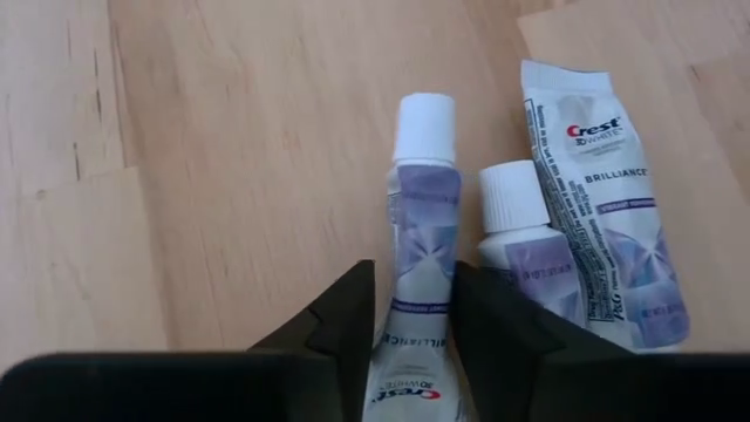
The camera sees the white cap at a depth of 4in.
